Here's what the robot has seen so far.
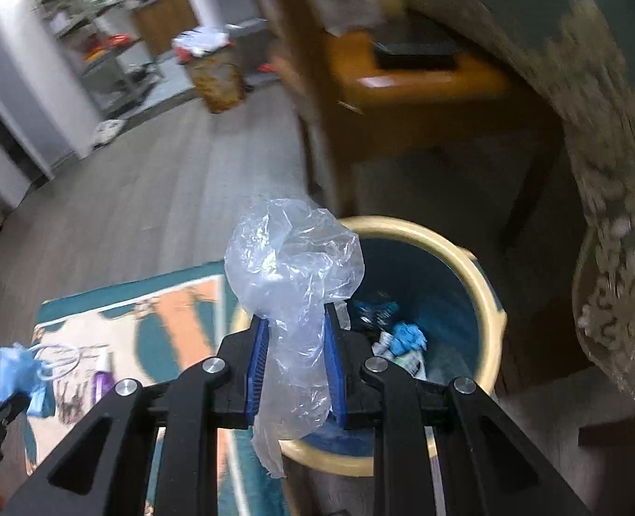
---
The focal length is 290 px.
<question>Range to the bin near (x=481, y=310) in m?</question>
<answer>about 0.245 meters</answer>
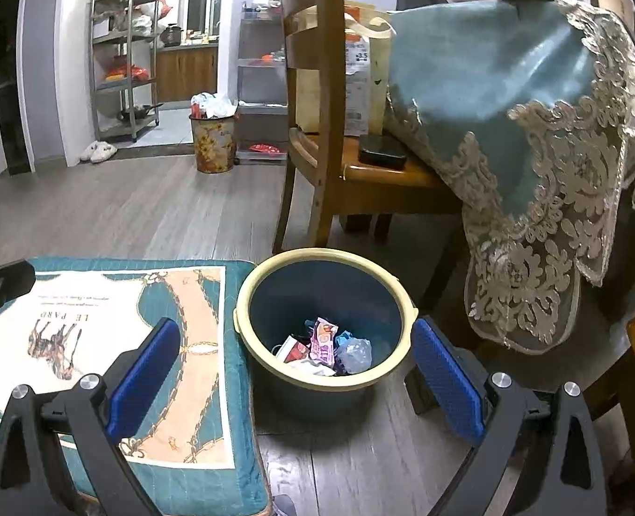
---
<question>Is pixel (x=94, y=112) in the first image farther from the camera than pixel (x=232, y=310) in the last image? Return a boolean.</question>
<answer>true</answer>
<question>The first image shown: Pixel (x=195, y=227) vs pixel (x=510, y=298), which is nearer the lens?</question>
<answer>pixel (x=510, y=298)</answer>
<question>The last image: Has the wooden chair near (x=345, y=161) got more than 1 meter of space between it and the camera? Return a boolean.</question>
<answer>false</answer>
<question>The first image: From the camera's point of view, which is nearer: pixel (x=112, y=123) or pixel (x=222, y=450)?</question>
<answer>pixel (x=222, y=450)</answer>
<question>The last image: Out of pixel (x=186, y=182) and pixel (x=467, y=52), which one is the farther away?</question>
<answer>pixel (x=186, y=182)</answer>
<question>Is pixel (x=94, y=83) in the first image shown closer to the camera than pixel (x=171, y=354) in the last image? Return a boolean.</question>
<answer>false</answer>
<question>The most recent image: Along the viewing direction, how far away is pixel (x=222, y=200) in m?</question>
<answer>about 1.151 meters</answer>
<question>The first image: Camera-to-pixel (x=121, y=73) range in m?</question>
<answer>about 1.278 meters</answer>
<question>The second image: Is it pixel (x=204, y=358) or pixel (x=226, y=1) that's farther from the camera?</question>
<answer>pixel (x=226, y=1)</answer>
